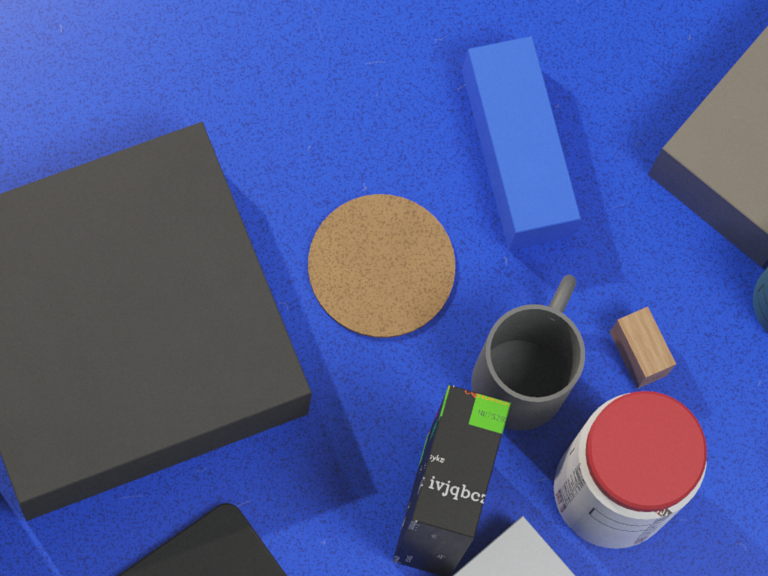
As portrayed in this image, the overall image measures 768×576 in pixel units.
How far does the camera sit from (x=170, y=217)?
1697 millimetres

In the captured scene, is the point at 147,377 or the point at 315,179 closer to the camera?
the point at 147,377

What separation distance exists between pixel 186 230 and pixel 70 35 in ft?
0.637

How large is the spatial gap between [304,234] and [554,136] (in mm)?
185

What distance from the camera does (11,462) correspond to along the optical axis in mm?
1648

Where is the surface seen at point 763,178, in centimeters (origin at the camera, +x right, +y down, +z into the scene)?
(25.9, -7.4, 174.0)

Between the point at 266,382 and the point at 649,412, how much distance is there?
0.253 metres

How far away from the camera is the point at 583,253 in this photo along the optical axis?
1.782m

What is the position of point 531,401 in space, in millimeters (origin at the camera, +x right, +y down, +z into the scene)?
(96, 74, 1657)

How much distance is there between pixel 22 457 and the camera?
1.650 metres

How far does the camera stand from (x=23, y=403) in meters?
1.659

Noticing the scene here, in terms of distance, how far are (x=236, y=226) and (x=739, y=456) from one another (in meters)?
0.380

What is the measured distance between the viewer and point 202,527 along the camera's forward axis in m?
1.707

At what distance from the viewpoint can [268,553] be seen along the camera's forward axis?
5.597 ft

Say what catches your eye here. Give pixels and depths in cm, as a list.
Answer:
- coaster (381,265): 176.6 cm
- block (520,143): 175.1 cm

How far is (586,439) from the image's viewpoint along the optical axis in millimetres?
1617
